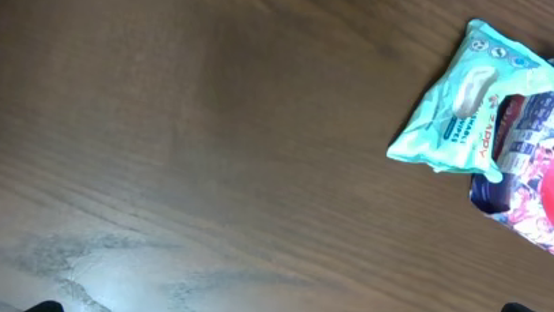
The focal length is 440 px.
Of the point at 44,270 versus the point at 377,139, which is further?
the point at 377,139

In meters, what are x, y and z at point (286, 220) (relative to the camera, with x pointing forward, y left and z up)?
(0.329, -0.007, -0.048)

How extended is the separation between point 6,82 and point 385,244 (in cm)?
29.5

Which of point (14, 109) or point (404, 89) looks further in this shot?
point (404, 89)

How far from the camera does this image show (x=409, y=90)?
348mm

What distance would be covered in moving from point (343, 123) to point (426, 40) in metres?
0.096

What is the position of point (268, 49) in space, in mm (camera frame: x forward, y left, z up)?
(328, 6, 78)

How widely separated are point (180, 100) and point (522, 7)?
28.9cm

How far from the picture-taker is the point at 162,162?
31.4cm

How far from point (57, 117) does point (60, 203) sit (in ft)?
0.192

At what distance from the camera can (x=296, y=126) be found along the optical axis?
33.1cm

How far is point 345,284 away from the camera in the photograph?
1.105ft

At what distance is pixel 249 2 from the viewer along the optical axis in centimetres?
32.6

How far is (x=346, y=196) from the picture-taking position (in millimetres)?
337

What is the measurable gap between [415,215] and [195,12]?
0.744 ft

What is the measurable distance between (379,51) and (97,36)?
20.6 centimetres

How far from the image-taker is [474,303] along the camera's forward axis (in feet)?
1.169

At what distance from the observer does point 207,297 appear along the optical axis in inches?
12.52

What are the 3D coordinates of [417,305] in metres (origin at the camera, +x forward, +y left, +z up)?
(0.347, -0.112, -0.120)

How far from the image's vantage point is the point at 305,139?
33.2 cm

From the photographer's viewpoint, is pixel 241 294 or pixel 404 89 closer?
pixel 241 294
